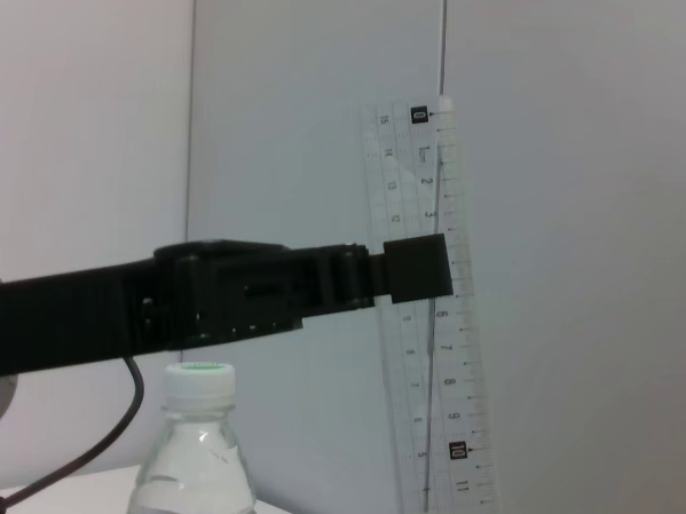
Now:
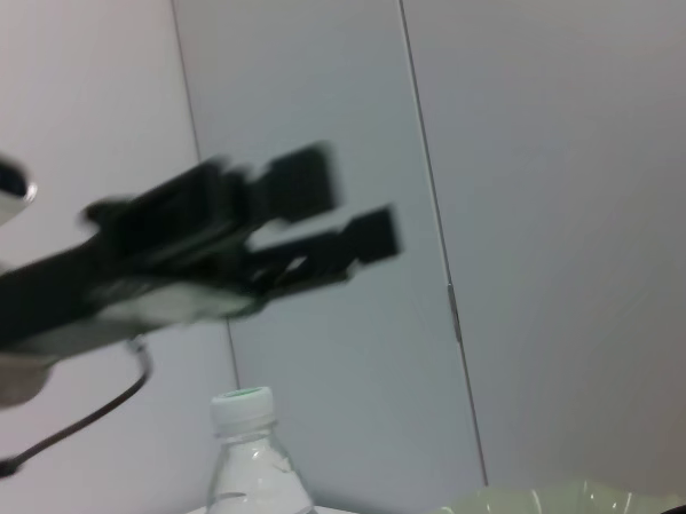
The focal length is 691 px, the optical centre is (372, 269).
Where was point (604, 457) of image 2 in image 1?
[557, 504]
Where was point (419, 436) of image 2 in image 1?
[365, 443]
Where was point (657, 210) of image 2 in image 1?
[672, 261]
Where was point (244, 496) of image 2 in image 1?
[180, 482]
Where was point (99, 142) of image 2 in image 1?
[87, 65]
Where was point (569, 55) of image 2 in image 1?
[613, 81]
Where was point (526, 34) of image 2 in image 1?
[571, 50]
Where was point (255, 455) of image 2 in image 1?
[202, 437]
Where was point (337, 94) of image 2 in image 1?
[353, 70]
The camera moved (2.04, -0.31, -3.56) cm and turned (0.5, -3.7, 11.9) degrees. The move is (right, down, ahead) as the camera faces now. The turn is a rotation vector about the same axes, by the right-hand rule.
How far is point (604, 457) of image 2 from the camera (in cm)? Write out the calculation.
Same point in image 1: (557, 504)
Lens distortion: small
With the camera's turn undone = (557, 504) rotated by (-0.5, 3.7, -11.9) degrees = (653, 467)
Parallax in x = 653 - 604 = 49 px
Pixels from centre = 653 - 372 = 281 px
Depth = (focal length * move right - pixels from centre * move ahead) / parallax = (691 * 2.04 - 281 * (-3.56)) / 49 = (1409.64 - (-1000.36)) / 49 = 2410 / 49 = 49.2 cm
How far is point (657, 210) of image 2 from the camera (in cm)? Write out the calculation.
Same point in image 1: (672, 261)
Lens distortion: small
With the camera's turn undone = (672, 261) rotated by (-0.5, 3.7, -11.9) degrees = (718, 199)
Parallax in x = 718 - 657 = 61 px
Pixels from centre = 718 - 372 = 346 px
Depth = (focal length * move right - pixels from centre * move ahead) / parallax = (691 * 2.04 - 346 * (-3.56)) / 61 = (1409.64 - (-1231.76)) / 61 = 2641.4 / 61 = 43.3 cm
